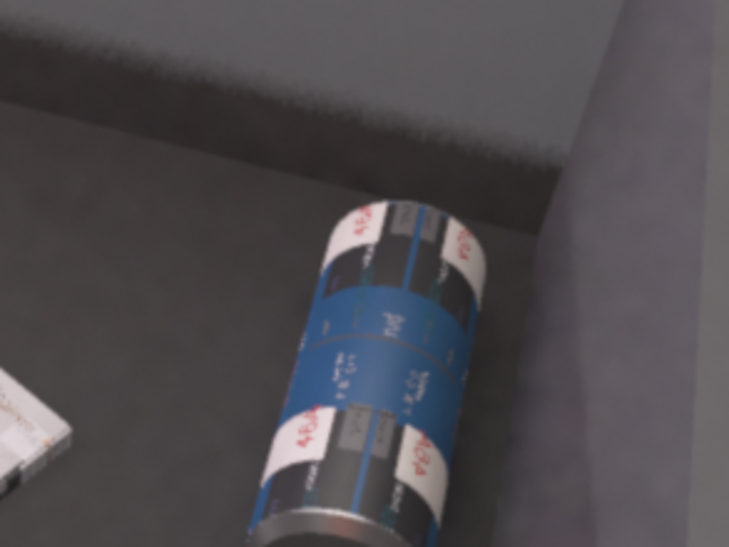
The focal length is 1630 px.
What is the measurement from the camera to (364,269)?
51.3cm

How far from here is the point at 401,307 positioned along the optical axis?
1.641 ft

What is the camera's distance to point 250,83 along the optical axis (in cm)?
57.9

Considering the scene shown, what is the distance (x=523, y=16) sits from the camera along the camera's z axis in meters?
0.54

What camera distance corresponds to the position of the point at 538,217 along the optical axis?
600 mm
